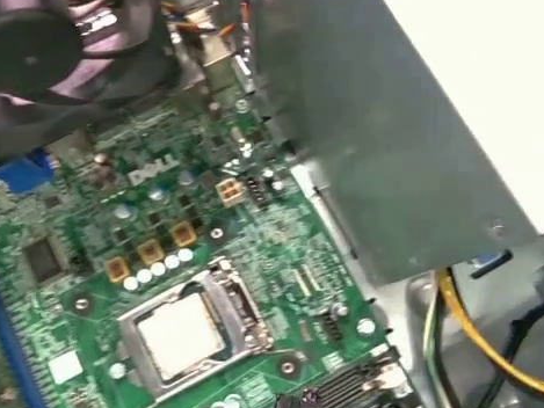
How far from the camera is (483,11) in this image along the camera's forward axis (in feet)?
0.341

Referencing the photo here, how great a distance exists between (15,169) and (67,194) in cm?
2.7

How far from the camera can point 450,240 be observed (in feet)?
0.427

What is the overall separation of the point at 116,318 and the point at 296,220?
4.01 inches

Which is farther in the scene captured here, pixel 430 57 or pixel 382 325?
pixel 382 325

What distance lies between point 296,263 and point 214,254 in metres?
0.042

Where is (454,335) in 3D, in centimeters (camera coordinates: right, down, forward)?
(9.4, 6.8, 23.1)

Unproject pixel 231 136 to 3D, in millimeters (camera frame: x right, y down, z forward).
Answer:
(-22, -36, 247)

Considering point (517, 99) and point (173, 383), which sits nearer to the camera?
point (517, 99)

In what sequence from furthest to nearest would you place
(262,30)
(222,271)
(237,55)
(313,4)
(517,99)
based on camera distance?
(237,55) > (222,271) > (262,30) > (313,4) > (517,99)

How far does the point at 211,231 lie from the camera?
0.234 meters

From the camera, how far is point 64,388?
0.214 m

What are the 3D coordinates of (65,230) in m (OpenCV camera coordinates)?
(-0.106, 0.014, 0.234)

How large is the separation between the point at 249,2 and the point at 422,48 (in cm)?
11.4

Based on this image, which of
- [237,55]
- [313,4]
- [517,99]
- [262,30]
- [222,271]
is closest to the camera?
[517,99]

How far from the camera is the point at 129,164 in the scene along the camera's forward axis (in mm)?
244

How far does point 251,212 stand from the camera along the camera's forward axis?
0.237 metres

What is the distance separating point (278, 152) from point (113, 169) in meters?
0.087

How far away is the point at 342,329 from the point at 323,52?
13.2cm

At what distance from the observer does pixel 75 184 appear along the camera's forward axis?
240 millimetres

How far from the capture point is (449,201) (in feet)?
0.395

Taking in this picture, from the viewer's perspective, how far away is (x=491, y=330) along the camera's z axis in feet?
0.761

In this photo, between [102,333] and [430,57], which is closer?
[430,57]
